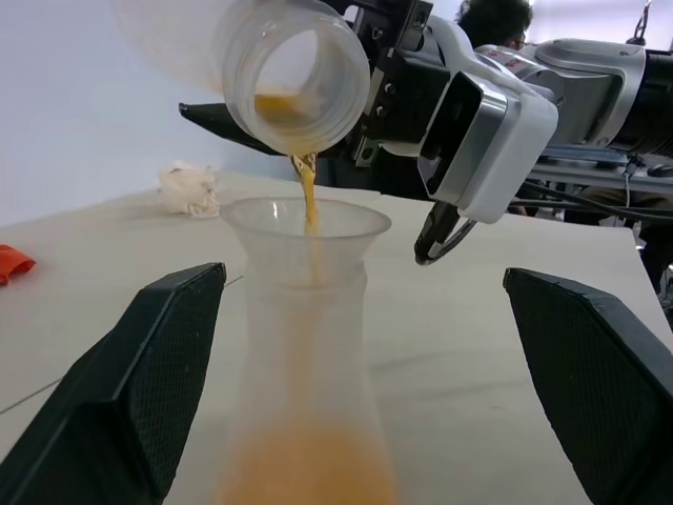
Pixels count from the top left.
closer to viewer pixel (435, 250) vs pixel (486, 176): pixel (486, 176)
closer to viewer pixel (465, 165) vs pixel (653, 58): pixel (465, 165)
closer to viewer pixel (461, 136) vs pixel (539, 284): pixel (539, 284)
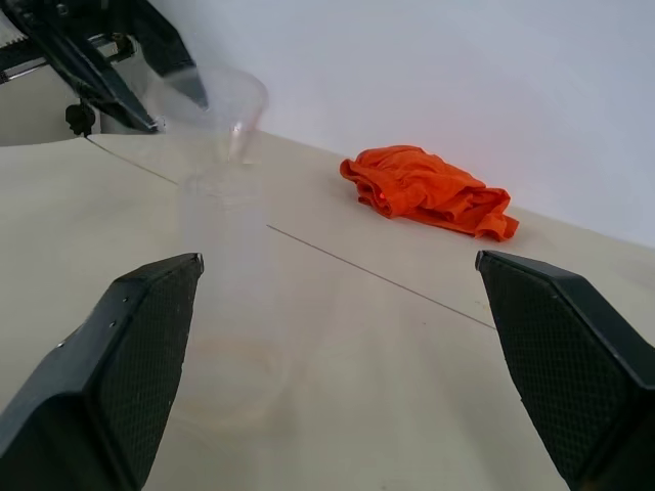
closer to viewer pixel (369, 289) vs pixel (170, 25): pixel (170, 25)
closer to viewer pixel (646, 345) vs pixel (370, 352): pixel (646, 345)
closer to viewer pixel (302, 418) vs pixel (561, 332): pixel (561, 332)
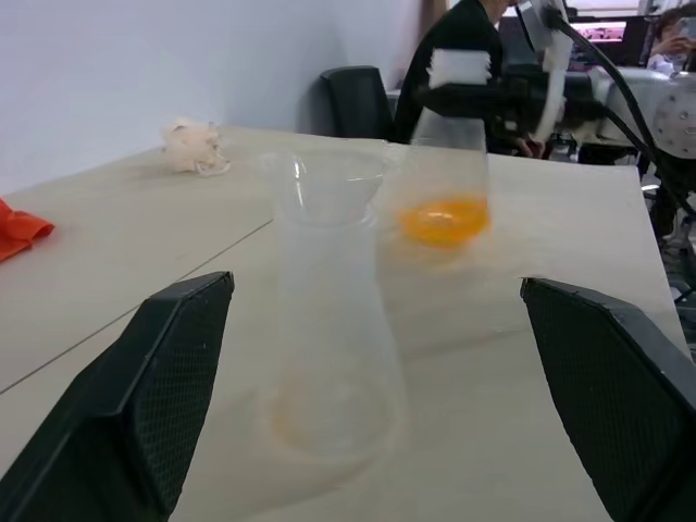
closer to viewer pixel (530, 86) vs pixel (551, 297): pixel (551, 297)
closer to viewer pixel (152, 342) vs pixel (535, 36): pixel (152, 342)
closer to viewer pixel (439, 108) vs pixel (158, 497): pixel (158, 497)
